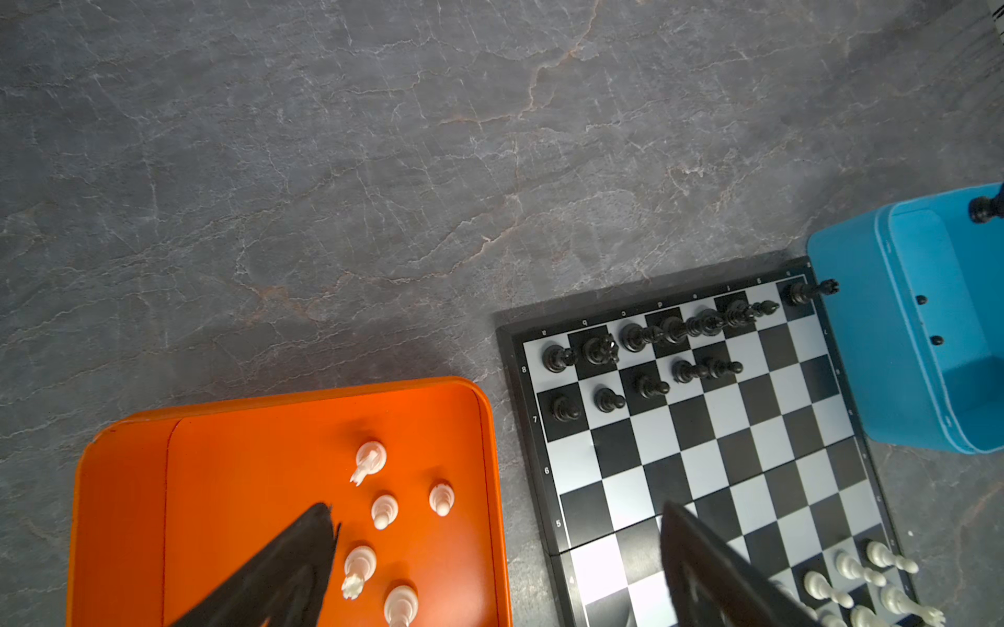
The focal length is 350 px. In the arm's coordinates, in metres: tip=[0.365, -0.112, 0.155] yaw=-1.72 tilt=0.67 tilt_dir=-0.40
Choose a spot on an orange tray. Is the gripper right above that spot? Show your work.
Orange tray: at (196, 479)
Going straight down, the gripper lands at: (452, 442)
Offset right in the image: about -0.147 m
Offset up in the image: about -0.015 m
Image right, in the arm's axes = (cos(yaw), sin(yaw)) = (cos(-1.72), sin(-1.72)) = (-0.149, -0.989)
Image up, in the arm's axes = (-sin(yaw), cos(yaw)) = (0.989, -0.149)
Move = offset right * image right + offset up * image up = -0.147 * (-0.149, -0.989) + (-0.015) * (0.989, -0.149) = (0.007, 0.148) m
Goal = tip + move = (0.365, -0.112) + (0.007, 0.148) = (0.372, 0.036) m
Distance to move = sqrt(0.007^2 + 0.148^2) = 0.148 m
Lined up (within 0.02 m)? 0.148 >= 0.02, so no
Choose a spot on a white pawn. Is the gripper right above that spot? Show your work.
White pawn: at (897, 602)
Going straight down, the gripper lands at: (452, 442)
Offset right in the image: about 0.327 m
Offset up in the image: about -0.113 m
Image right, in the arm's axes = (cos(yaw), sin(yaw)) = (cos(-1.72), sin(-1.72)) = (-0.149, -0.989)
Image up, in the arm's axes = (-sin(yaw), cos(yaw)) = (0.989, -0.149)
Move = offset right * image right + offset up * image up = 0.327 * (-0.149, -0.989) + (-0.113) * (0.989, -0.149) = (-0.160, -0.307) m
Goal = tip + move = (0.365, -0.112) + (-0.160, -0.307) = (0.205, -0.419) m
Distance to move = sqrt((-0.160)^2 + (-0.307)^2) = 0.346 m
Lined up (within 0.02 m)? 0.346 >= 0.02, so no
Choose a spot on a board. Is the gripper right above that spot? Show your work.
Board: at (748, 447)
Going straight down, the gripper lands at: (452, 442)
Offset right in the image: about 0.219 m
Offset up in the image: about -0.008 m
Image right, in the arm's axes = (cos(yaw), sin(yaw)) = (cos(-1.72), sin(-1.72)) = (-0.149, -0.989)
Image up, in the arm's axes = (-sin(yaw), cos(yaw)) = (0.989, -0.149)
Move = offset right * image right + offset up * image up = 0.219 * (-0.149, -0.989) + (-0.008) * (0.989, -0.149) = (-0.041, -0.215) m
Goal = tip + move = (0.365, -0.112) + (-0.041, -0.215) = (0.324, -0.327) m
Distance to move = sqrt((-0.041)^2 + (-0.215)^2) = 0.219 m
Lined up (within 0.02 m)? 0.219 >= 0.02, so no
